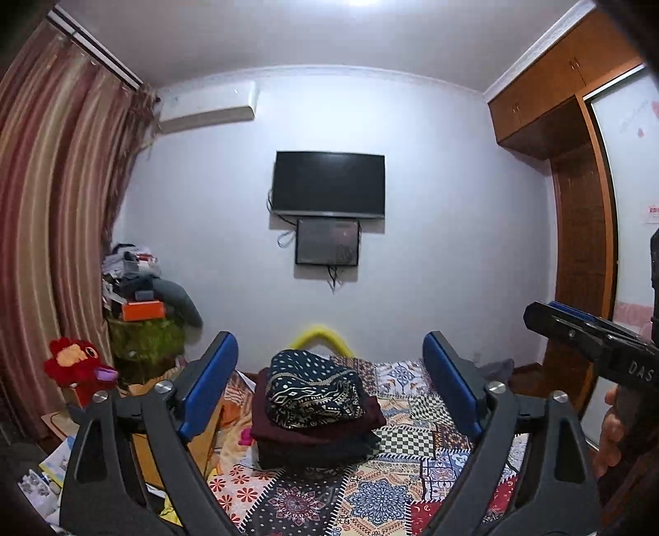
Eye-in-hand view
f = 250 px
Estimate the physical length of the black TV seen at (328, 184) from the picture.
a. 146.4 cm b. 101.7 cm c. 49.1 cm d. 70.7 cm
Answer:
d
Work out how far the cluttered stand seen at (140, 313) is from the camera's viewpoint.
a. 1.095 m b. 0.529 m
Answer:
a
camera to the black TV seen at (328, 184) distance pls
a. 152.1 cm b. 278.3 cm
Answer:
a
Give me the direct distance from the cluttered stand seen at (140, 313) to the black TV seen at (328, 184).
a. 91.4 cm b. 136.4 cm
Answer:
b
